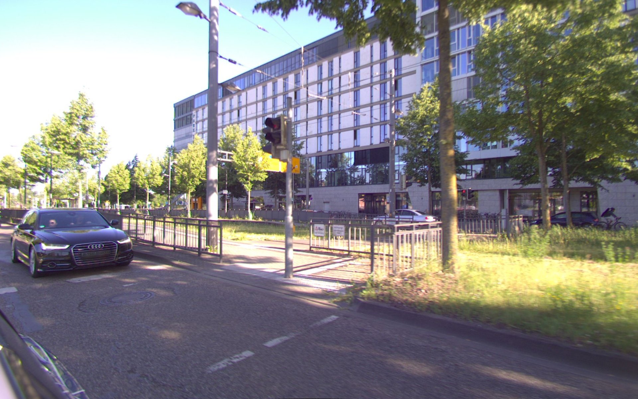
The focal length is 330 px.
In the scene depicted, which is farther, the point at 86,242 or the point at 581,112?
the point at 581,112

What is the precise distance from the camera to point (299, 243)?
11.5 metres

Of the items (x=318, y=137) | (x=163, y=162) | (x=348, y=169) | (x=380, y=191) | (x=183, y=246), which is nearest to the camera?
(x=183, y=246)

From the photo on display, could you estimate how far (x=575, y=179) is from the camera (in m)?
23.1

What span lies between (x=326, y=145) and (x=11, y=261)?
46.9 meters

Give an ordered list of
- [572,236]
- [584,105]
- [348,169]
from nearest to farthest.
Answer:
[572,236]
[584,105]
[348,169]

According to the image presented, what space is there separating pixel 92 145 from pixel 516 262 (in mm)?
21596

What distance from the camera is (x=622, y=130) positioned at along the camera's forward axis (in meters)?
12.1

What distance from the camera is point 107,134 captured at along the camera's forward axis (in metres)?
18.7

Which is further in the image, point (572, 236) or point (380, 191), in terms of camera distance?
point (380, 191)

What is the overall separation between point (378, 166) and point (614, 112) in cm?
3588

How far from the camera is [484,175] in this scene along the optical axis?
125ft

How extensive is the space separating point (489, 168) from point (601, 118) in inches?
1316

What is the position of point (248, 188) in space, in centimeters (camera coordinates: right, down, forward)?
(-528, -76, 2646)

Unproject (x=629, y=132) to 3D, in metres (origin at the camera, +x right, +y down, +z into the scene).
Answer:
(11.34, -2.28, 11.91)

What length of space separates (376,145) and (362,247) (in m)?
39.3

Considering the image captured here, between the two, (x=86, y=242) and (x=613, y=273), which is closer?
(x=613, y=273)

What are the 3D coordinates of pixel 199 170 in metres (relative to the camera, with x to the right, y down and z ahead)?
(-11.42, -2.74, 33.06)

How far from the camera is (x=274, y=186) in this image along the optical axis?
41856mm

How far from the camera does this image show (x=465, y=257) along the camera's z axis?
806cm

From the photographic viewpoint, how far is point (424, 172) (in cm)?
2970

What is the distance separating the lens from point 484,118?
568 inches

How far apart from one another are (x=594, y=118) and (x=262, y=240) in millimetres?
13108
